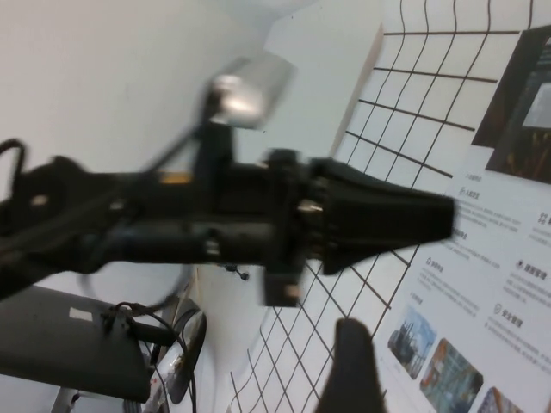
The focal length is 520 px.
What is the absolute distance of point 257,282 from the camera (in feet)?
2.40

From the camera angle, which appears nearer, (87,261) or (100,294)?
(87,261)

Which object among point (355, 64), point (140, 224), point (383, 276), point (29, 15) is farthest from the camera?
point (29, 15)

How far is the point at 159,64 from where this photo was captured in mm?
1264

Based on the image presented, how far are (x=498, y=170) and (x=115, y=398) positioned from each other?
0.61m

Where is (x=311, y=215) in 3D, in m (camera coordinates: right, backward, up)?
(0.020, -0.275, 0.001)

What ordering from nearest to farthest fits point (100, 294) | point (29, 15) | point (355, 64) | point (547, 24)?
point (547, 24), point (355, 64), point (29, 15), point (100, 294)

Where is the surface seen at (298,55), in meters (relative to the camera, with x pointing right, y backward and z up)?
(0.042, -0.892, 0.277)

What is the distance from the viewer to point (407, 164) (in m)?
0.48

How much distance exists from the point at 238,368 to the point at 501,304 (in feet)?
1.43

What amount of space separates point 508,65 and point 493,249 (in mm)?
146

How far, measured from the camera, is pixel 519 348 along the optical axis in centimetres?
31.0

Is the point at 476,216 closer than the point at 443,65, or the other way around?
the point at 476,216

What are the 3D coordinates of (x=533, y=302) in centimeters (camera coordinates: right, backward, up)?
(15.3, -31.0, -5.0)

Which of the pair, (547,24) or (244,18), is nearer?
(547,24)

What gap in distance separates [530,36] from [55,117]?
1.11 metres

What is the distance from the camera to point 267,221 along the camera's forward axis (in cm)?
28.0

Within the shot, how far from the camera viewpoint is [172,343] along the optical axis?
0.94 meters

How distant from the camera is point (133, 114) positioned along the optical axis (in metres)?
1.28

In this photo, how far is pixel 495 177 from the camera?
14.60 inches

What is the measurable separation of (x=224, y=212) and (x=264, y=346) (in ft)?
1.26

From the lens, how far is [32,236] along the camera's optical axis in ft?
1.03

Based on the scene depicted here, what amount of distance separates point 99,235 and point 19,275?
0.06m
